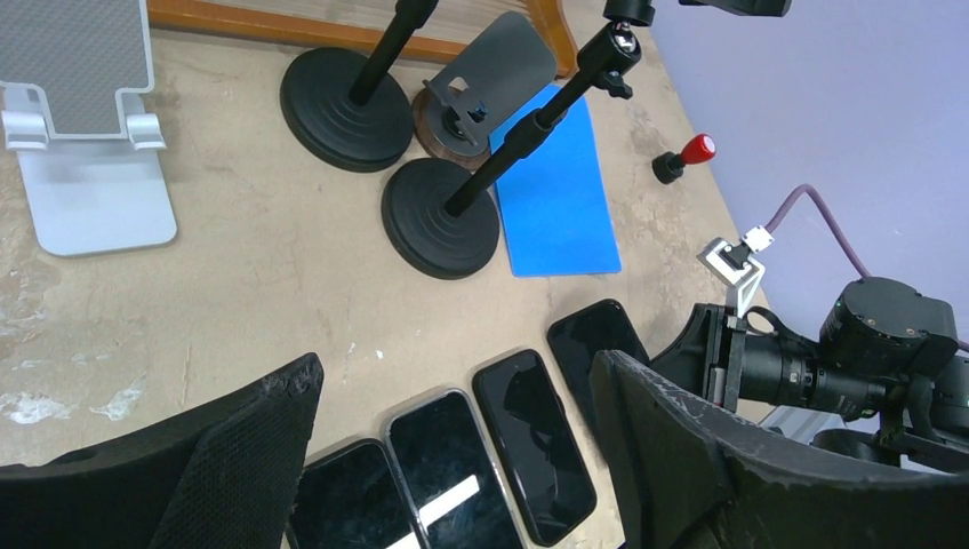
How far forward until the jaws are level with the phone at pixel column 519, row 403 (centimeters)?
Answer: In the pointing direction, the distance still to close between the jaws and the phone at pixel column 519, row 403 is 12.0 cm.
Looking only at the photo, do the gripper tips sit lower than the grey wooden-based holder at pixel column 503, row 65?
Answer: Yes.
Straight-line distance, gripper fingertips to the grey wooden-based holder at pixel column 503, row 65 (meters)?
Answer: The grey wooden-based holder at pixel column 503, row 65 sits 0.329 m from the gripper's fingertips.
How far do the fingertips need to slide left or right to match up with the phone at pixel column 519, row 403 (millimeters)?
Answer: The lateral offset of the phone at pixel column 519, row 403 from the gripper fingertips is 31 mm right.
